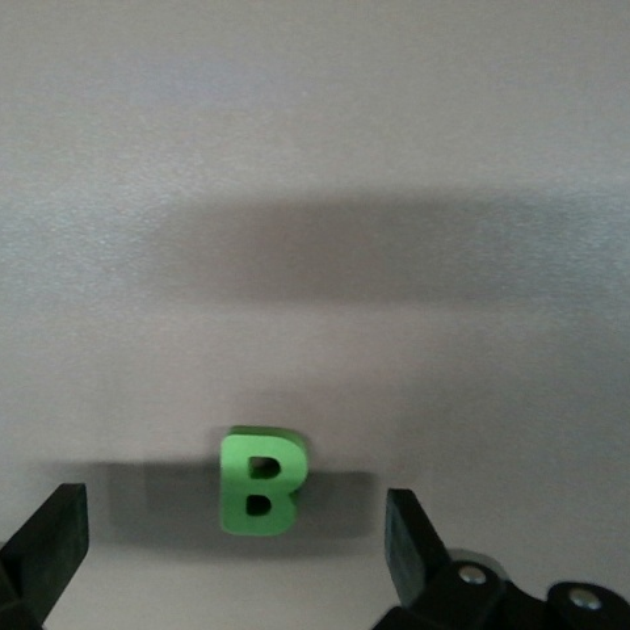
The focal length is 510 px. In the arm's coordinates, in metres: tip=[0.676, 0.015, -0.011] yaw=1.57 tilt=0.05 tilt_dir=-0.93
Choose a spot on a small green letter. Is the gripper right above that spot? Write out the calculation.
Small green letter: at (263, 460)
Going straight down, the gripper lands at: (237, 512)
Error right in the image ≈ 0.010 m
Error up in the image ≈ 0.022 m
Image right, in the arm's axes = (cos(yaw), sin(yaw)) = (cos(1.57), sin(1.57)) = (0.001, 1.000)
Image up, in the arm's axes = (-sin(yaw), cos(yaw)) = (-1.000, 0.001)
Move = error right × image right + error up × image up = 0.010 × (0.001, 1.000) + 0.022 × (-1.000, 0.001) = (-0.022, 0.010) m
Target = tip + move = (0.676, 0.015) + (-0.022, 0.010) = (0.654, 0.025) m
Length of the move = √((-0.022)² + 0.010²) = 0.024 m
Lined up (within 0.02 m)? 0.024 ≥ 0.02, so no
